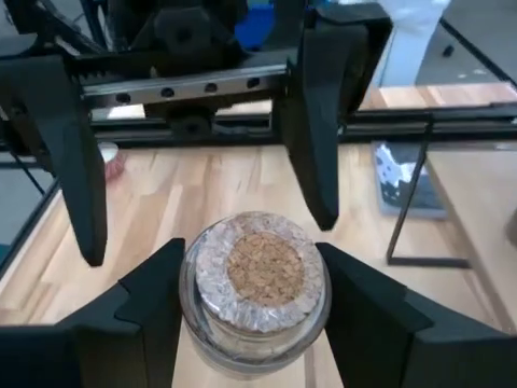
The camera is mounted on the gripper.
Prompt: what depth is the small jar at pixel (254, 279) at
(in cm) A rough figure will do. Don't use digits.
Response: Eight centimetres.

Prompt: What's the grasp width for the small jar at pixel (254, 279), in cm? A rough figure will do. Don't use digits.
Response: Four centimetres.

